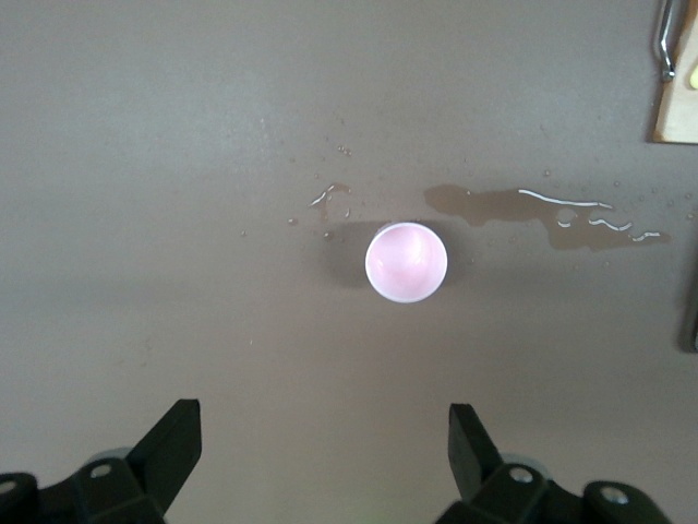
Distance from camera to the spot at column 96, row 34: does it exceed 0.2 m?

Yes.

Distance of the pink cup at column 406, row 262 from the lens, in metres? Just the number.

0.437

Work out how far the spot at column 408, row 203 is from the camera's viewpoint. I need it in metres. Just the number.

0.469

